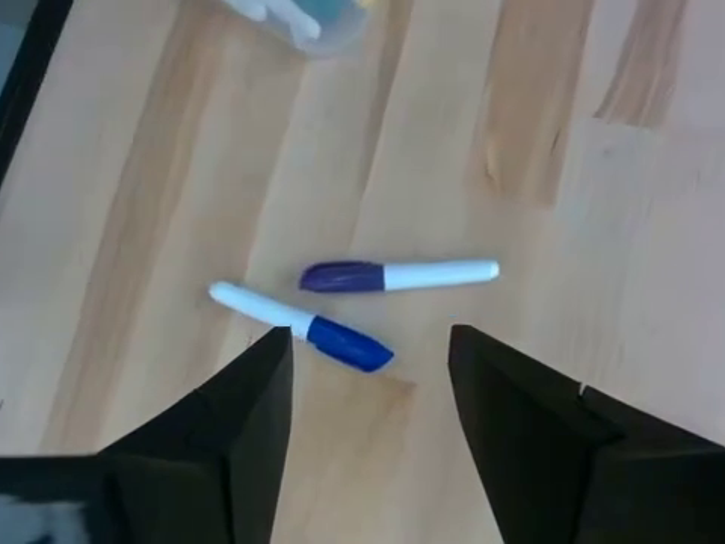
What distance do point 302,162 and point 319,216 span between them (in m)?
0.03

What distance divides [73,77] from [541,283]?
26.1cm

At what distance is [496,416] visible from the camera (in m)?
0.09

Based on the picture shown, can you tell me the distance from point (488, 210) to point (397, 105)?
0.07 meters

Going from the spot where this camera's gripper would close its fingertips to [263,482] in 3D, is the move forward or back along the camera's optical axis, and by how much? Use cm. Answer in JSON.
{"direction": "back", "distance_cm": 3.3}

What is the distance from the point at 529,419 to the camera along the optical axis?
0.07 metres

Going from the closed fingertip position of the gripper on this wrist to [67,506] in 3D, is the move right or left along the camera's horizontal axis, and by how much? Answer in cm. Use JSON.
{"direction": "left", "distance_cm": 2.6}

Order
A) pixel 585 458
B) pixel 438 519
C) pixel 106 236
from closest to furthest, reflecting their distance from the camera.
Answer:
pixel 585 458 → pixel 438 519 → pixel 106 236

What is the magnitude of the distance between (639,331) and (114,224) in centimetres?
24.9

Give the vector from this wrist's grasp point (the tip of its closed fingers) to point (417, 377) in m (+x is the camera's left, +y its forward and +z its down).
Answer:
(-0.019, 0.109, 0.028)

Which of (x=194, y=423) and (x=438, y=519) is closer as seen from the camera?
(x=194, y=423)

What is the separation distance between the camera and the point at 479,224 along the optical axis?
23.0 centimetres

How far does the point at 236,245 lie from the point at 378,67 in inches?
4.49

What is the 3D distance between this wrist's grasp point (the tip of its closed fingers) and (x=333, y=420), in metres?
0.12

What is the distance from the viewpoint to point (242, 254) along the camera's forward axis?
233 mm

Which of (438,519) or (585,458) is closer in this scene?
(585,458)

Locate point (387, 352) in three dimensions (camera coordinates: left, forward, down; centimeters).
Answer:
(-1.0, 21.5, 3.5)

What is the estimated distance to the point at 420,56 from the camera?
0.25 m

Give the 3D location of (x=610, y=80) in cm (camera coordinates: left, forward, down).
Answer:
(-11.9, 24.0, -9.2)

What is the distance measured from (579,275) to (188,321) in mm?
180

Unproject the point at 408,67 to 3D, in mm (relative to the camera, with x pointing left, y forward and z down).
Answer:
(-23, 247, -102)

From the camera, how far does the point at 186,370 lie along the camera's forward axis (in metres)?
0.22

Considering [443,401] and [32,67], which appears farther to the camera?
[32,67]

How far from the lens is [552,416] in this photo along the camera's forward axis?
6.9 cm

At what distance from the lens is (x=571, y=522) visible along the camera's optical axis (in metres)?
0.07

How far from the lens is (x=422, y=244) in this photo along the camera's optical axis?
0.23 metres

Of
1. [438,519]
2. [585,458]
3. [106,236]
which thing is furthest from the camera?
[106,236]
